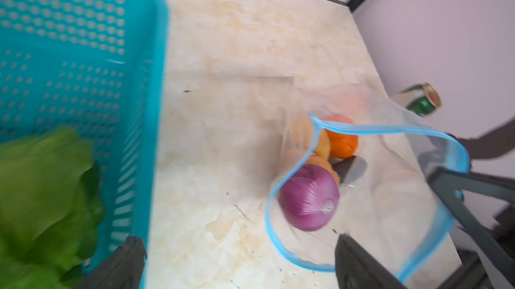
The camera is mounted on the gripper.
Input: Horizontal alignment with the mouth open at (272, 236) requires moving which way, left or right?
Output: right
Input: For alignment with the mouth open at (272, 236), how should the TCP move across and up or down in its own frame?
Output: 5.1 cm right, 16.5 cm down
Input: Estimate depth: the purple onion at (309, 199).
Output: 23.6 cm
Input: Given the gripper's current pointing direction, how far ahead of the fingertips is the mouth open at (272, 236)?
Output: 13.5 cm
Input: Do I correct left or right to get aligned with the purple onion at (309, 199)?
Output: right
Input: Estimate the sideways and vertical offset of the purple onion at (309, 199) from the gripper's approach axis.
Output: 8.4 cm right, 8.5 cm down
